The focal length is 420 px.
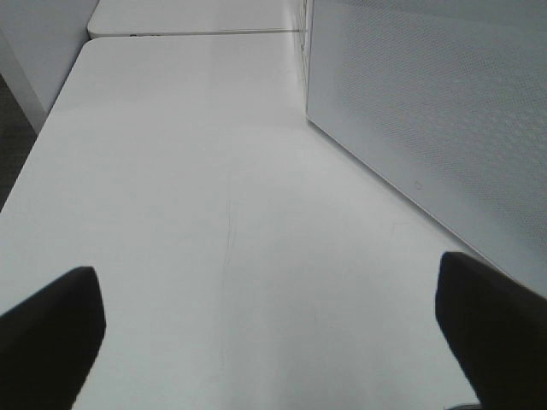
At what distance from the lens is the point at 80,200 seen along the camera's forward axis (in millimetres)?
468

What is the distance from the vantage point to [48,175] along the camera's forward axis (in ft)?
1.62

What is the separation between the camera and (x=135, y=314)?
1.245 feet

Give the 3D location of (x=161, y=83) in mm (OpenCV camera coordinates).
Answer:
(-157, -148, 606)

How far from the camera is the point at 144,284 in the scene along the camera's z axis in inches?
15.68

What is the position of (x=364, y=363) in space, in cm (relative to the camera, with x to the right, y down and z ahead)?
(7.6, 14.5, 34.8)

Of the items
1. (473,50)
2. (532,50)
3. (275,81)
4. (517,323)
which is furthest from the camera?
(275,81)

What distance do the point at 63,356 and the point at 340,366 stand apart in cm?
28.9

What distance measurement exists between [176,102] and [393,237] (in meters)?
0.34

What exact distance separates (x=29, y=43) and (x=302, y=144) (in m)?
0.36

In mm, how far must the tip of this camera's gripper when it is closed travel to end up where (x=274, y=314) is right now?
268

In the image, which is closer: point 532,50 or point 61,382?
point 61,382

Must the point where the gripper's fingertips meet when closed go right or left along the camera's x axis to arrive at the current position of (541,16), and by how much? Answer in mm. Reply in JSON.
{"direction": "right", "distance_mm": 167}

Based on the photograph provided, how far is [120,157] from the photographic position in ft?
1.68

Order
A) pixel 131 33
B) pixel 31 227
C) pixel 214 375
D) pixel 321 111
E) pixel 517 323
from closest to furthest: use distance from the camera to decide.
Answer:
pixel 517 323 → pixel 214 375 → pixel 31 227 → pixel 321 111 → pixel 131 33

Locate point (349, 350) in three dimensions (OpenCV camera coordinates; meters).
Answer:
(0.064, 0.137, 0.355)

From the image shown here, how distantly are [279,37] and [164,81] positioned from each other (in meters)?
0.20

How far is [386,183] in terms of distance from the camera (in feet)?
1.55

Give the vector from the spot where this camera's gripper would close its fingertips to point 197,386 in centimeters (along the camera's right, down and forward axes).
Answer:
(-6.0, 12.8, 21.8)

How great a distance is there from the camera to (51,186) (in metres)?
0.48

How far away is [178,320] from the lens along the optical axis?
375 millimetres

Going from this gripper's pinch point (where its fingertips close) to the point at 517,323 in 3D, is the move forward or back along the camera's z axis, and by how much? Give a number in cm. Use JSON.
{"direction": "back", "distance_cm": 3.4}

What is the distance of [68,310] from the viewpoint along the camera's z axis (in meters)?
0.10

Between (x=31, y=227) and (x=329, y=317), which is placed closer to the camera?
(x=329, y=317)

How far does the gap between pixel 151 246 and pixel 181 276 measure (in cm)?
4.9

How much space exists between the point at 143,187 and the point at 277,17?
40.5 centimetres

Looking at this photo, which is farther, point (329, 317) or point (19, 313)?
point (329, 317)
